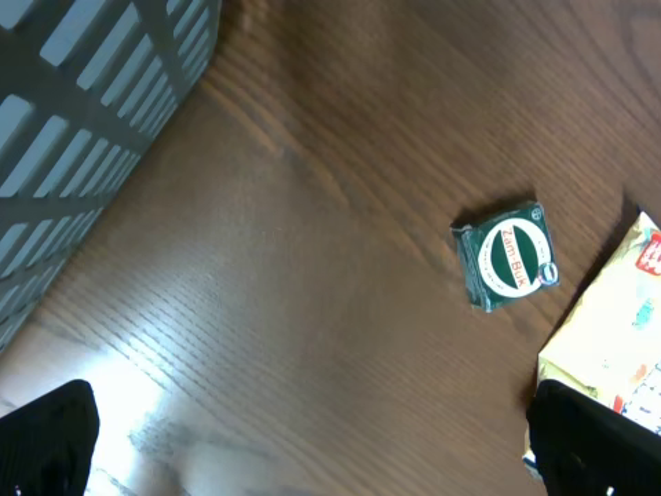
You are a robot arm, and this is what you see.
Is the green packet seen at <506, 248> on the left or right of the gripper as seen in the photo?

right

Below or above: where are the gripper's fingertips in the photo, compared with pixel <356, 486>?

above

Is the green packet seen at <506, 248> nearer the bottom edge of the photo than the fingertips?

no

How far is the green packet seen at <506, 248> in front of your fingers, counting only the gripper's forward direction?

about 0.212 meters

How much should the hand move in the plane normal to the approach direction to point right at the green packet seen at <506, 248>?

0.139 meters to the right and 0.066 meters down

